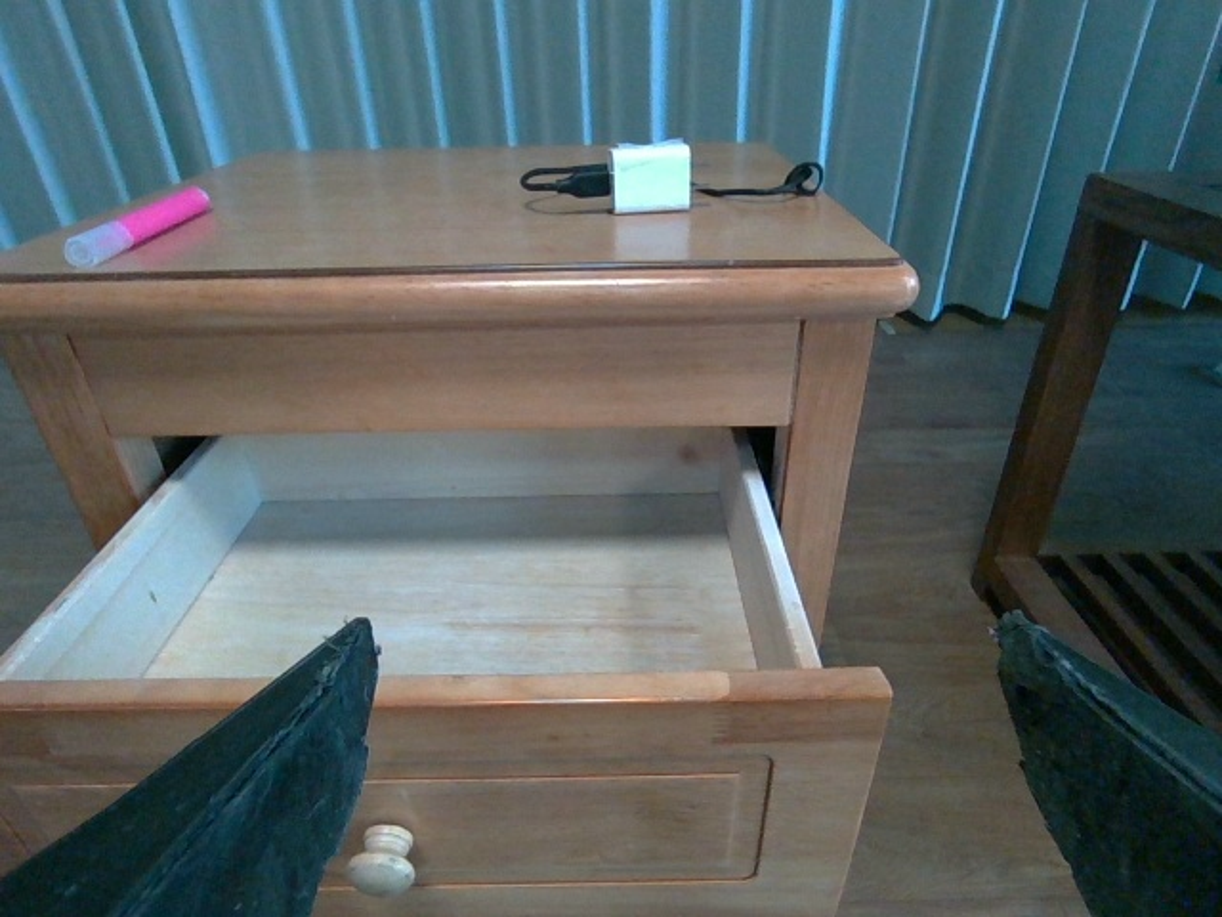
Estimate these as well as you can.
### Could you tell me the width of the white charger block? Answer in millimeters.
45 mm

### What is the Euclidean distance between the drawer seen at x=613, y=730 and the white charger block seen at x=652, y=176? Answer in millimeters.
320 mm

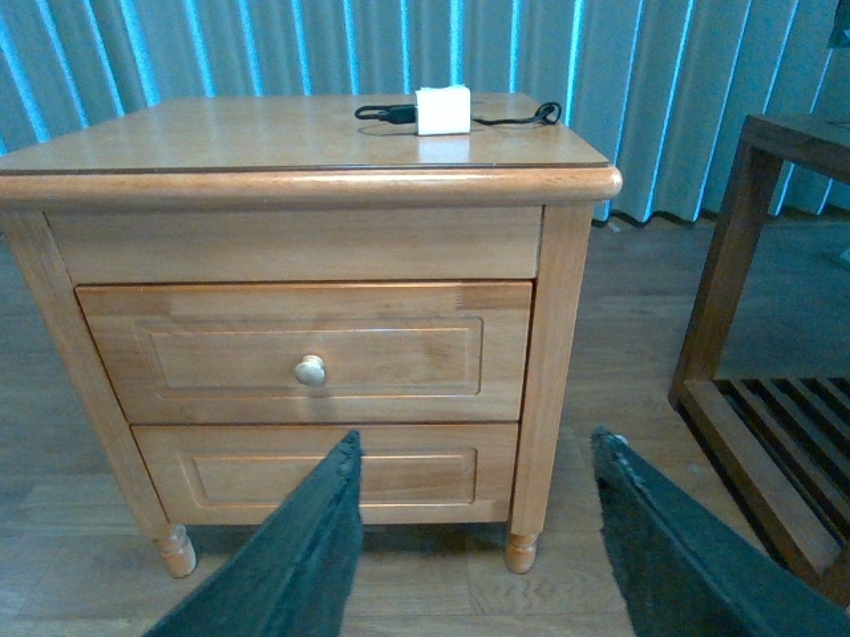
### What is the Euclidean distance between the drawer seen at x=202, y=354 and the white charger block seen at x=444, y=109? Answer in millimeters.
299 mm

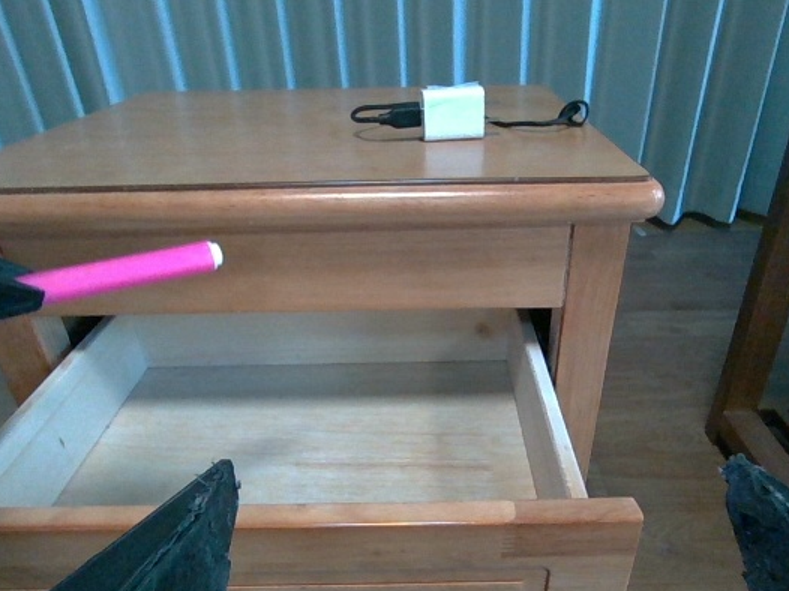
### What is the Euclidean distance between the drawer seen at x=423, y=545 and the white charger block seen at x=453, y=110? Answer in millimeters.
321 mm

